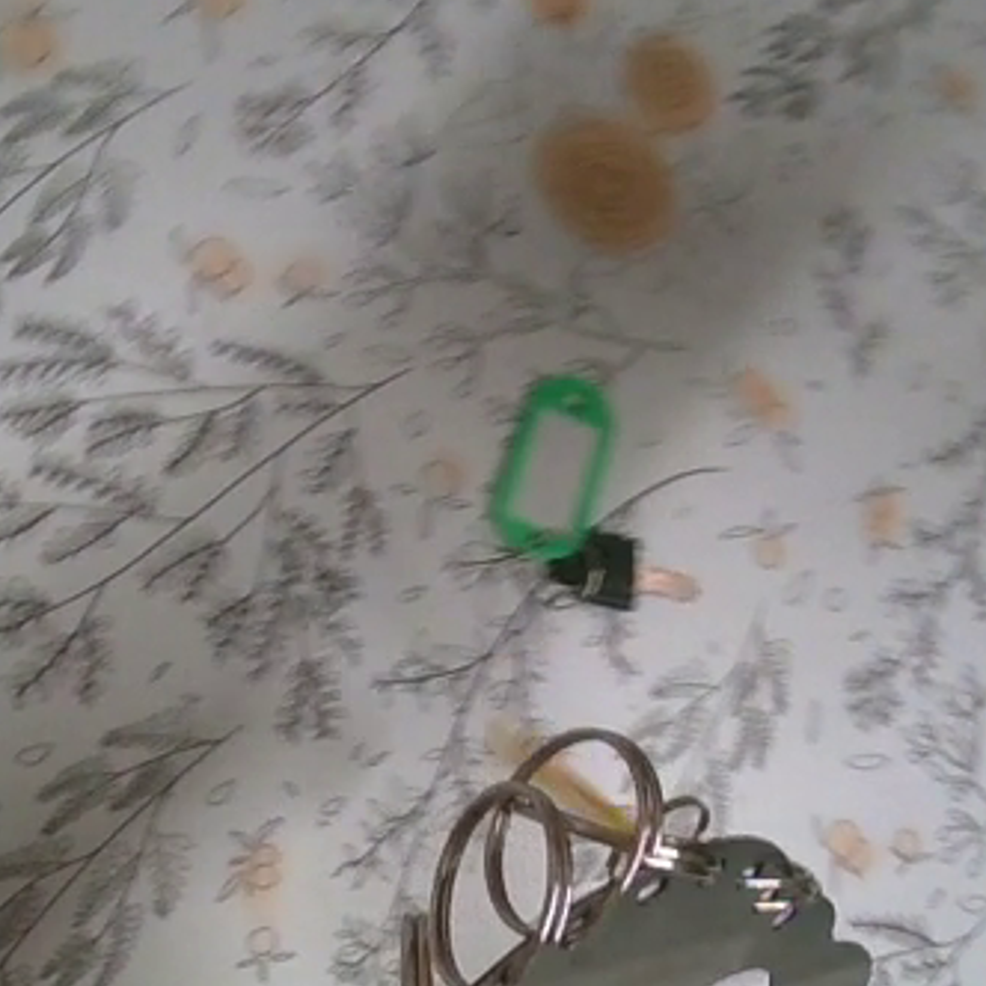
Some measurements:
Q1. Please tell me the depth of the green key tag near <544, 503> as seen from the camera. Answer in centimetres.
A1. Roughly 27.1 centimetres.

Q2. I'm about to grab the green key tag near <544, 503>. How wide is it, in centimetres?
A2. About 2.4 centimetres across.

